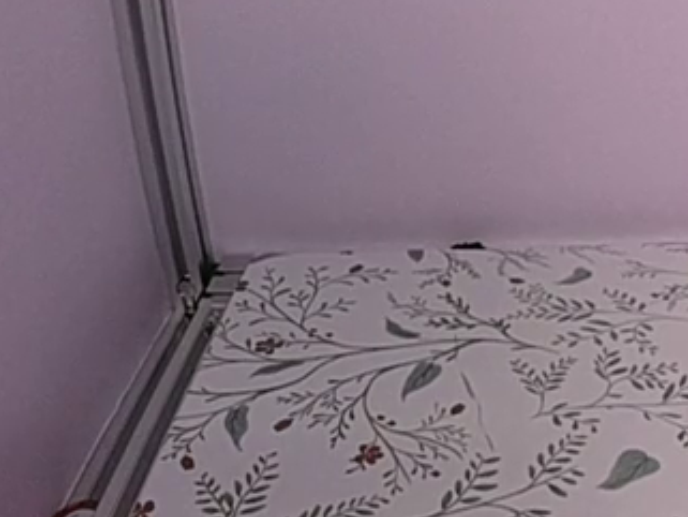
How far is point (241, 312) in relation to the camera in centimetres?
44.2

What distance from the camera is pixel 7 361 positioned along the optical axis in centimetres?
33.3

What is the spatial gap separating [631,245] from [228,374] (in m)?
0.28

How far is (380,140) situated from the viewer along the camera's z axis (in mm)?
488

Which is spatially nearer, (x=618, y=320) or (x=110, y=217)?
(x=618, y=320)

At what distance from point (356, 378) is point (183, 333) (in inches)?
6.05

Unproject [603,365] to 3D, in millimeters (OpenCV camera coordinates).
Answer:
(134, 56, 360)

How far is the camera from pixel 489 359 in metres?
0.38

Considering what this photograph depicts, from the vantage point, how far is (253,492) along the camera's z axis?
12.23 inches

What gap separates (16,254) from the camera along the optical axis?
1.127ft

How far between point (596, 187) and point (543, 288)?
100 millimetres

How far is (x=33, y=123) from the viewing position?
0.36 metres

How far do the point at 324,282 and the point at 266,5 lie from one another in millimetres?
183

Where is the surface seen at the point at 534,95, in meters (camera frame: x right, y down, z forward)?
(0.124, -0.107, 0.459)

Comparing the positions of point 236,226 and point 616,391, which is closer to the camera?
point 616,391

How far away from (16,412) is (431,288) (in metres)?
0.25

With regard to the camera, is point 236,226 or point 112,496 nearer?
point 112,496

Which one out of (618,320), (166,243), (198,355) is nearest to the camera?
(618,320)

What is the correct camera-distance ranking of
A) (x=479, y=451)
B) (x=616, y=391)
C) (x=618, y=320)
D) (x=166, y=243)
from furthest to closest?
(x=166, y=243) > (x=618, y=320) > (x=616, y=391) > (x=479, y=451)

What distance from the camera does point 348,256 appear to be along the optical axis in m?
0.49

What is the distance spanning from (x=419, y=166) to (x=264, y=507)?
0.27 meters

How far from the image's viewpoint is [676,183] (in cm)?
47.2

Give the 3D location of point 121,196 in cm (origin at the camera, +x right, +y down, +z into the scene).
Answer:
(-14.5, -4.0, 45.9)
